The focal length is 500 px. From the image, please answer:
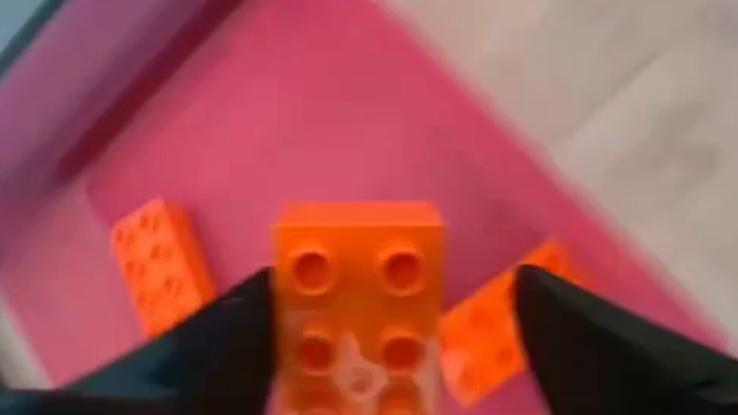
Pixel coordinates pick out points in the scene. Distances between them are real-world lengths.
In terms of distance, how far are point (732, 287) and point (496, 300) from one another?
86mm

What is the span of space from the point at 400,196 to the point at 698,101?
123 mm

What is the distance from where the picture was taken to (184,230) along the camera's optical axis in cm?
24.7

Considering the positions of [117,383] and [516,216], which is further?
[516,216]

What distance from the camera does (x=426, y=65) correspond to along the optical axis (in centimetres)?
22.6

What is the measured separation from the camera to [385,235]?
9.2cm

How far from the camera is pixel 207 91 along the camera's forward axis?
0.26 meters

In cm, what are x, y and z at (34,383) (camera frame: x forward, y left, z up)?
(28.0, 19.4, -10.2)

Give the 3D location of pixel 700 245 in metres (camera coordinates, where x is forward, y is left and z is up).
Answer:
(0.190, -0.125, -0.015)

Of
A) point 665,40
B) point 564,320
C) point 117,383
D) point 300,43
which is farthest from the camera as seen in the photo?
point 300,43

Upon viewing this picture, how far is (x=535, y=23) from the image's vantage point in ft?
0.70

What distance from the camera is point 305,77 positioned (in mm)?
242

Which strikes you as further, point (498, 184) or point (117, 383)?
point (498, 184)

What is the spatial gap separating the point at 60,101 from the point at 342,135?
0.472 ft

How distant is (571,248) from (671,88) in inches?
2.92

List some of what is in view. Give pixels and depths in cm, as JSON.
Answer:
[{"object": "pink tray", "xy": [320, 112], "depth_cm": 23.8}, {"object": "orange brick", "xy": [355, 331], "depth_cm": 9.4}]

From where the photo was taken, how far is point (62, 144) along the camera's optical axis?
0.841 ft

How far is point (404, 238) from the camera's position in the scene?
0.302 ft
